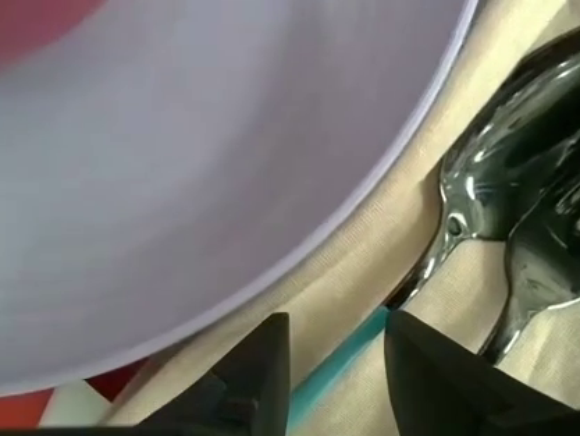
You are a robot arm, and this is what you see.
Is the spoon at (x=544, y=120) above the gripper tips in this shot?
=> yes
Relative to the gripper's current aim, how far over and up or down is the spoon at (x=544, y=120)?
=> 50 mm to the right, 47 mm up
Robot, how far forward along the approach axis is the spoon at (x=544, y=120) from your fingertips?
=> about 16 mm
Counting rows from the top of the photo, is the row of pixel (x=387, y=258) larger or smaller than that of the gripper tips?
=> smaller
